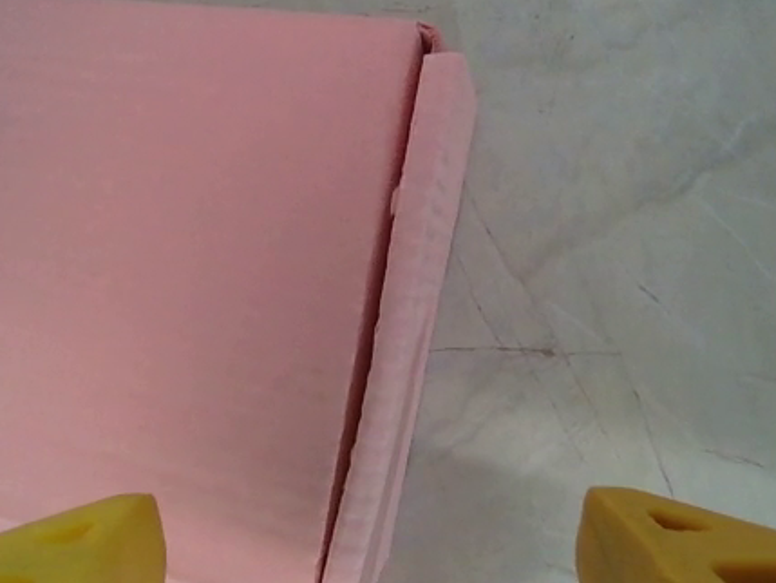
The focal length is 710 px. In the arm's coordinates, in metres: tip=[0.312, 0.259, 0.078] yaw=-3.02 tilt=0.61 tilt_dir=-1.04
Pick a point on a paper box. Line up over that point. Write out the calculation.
Paper box: pixel (118, 247)
Spot straight below the gripper: (445, 450)
Gap right in the image ≈ -0.053 m
Gap up in the image ≈ 0.042 m
Image right, in the arm's axes = (cos(yaw), sin(yaw)) = (cos(-3.02), sin(-3.02)) = (-0.993, -0.121)
Image up, in the arm's axes = (-sin(yaw), cos(yaw)) = (0.121, -0.993)
Move = gap right × image right + gap up × image up = -0.053 × (-0.993, -0.121) + 0.042 × (0.121, -0.993) = (0.058, -0.035) m
Goal = tip + move = (0.312, 0.259) + (0.058, -0.035) = (0.370, 0.224) m
Distance to move = √(0.058² + (-0.035)²) = 0.068 m
Lined up to begin with (within 0.02 m)? 0.068 ≥ 0.02, so no
